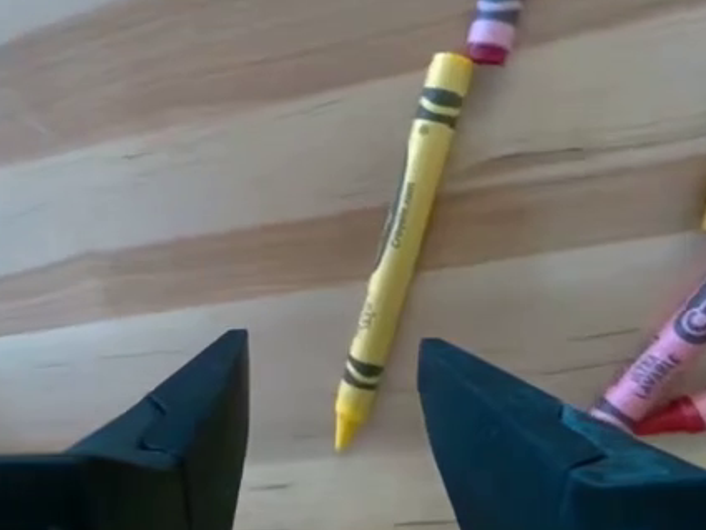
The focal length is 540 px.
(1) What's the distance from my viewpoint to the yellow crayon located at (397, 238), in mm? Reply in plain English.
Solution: The camera is separated from the yellow crayon located at (397, 238) by 122 mm.
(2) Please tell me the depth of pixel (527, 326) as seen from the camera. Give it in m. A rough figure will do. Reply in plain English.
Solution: Pixel (527, 326) lies at roughly 0.13 m from the camera.
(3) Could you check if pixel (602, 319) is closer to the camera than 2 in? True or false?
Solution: False
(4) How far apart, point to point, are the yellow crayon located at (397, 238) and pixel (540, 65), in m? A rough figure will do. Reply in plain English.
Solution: A string stretched from the yellow crayon located at (397, 238) to pixel (540, 65) would measure 0.05 m.
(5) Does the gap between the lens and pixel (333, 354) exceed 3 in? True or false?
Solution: True
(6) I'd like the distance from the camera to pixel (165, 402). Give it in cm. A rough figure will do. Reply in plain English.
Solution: Relative to the camera, pixel (165, 402) sits at a depth of 7 cm.
